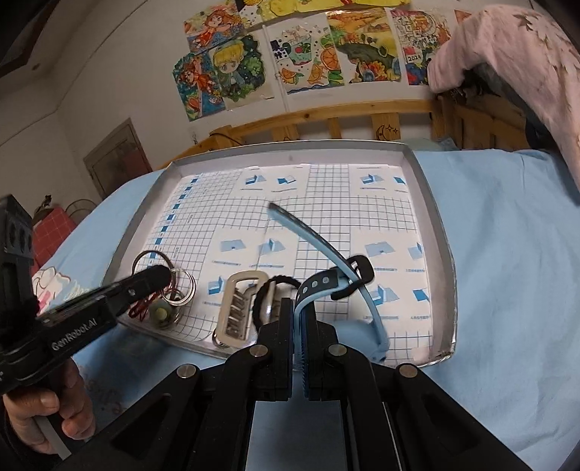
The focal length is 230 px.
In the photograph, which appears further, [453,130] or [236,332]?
[453,130]

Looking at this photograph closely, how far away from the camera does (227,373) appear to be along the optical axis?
0.210 ft

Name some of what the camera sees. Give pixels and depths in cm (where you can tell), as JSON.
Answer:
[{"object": "clip", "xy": [238, 308], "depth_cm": 16.8}, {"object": "light blue watch", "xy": [362, 331], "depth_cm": 12.7}, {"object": "black hair tie", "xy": [262, 293]}, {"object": "blue sheet", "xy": [517, 293]}, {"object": "tray", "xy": [438, 233], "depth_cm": 18.1}]

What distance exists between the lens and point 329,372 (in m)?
0.070

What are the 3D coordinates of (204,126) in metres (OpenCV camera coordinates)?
(-0.462, -0.595, 1.104)

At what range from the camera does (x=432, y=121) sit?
78.5cm

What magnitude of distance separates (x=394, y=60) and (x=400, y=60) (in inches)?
1.08

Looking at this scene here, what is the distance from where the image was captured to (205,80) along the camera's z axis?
930 mm

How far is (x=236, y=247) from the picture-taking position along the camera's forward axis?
0.236m

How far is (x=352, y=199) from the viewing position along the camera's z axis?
0.820 ft

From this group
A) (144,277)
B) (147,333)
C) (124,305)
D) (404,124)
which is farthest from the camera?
(404,124)

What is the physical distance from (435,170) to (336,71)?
821 mm

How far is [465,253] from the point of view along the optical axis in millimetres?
171

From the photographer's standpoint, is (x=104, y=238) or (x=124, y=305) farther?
(x=104, y=238)

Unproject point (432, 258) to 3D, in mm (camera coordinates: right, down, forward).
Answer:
(131, 20, 183)

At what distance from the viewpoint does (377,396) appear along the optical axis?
0.052 metres

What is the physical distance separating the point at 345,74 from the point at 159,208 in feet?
3.037

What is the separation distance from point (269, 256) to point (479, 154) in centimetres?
34.8
